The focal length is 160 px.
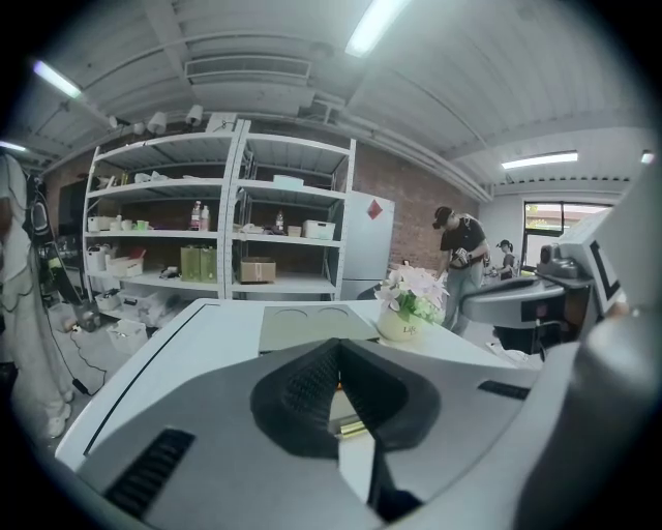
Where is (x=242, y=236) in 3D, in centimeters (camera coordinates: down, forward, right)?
(-21.8, 109.6, -69.4)

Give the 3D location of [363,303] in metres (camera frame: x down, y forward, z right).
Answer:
(0.158, 0.615, 0.125)

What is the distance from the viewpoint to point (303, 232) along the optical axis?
1356mm

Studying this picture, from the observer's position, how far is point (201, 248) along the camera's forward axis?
1.027 meters

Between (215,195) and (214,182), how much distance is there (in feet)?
1.723

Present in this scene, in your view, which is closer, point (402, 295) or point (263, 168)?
point (402, 295)

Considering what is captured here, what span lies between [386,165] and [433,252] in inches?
69.01

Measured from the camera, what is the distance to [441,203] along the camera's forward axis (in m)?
2.494

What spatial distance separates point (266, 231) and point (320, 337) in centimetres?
116.0

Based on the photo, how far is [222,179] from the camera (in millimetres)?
965

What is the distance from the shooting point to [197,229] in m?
1.023

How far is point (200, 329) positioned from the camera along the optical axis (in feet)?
0.987

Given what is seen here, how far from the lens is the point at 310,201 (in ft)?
5.009

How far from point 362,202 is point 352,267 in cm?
62.9

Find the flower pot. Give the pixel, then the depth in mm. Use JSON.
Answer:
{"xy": [398, 325], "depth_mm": 359}

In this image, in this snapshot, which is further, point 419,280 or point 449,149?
point 449,149

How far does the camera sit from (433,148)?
2.083 metres

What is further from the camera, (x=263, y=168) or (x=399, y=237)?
(x=399, y=237)
